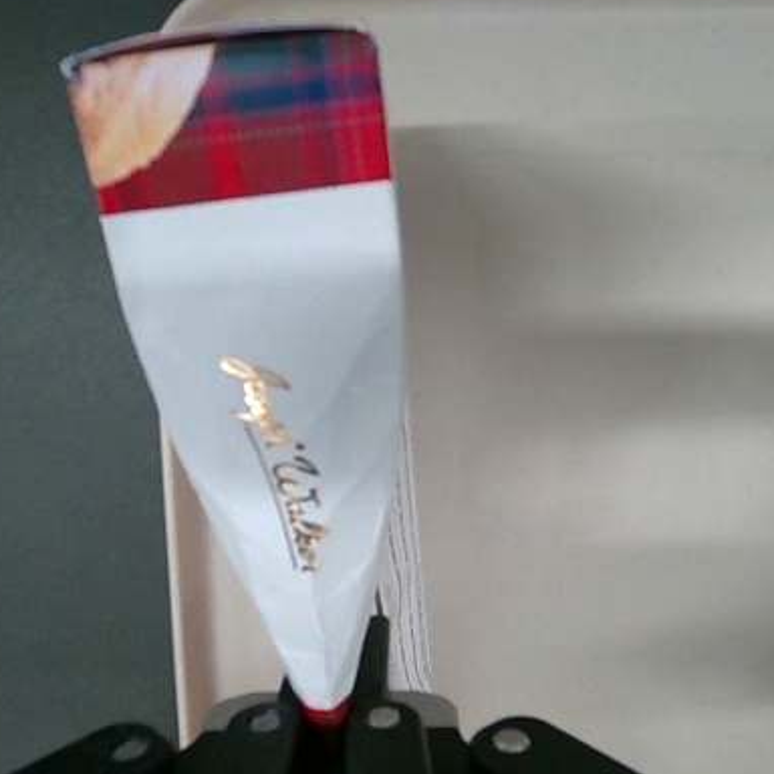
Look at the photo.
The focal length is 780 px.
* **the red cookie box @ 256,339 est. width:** 0.04 meters
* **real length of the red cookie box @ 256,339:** 0.09 meters
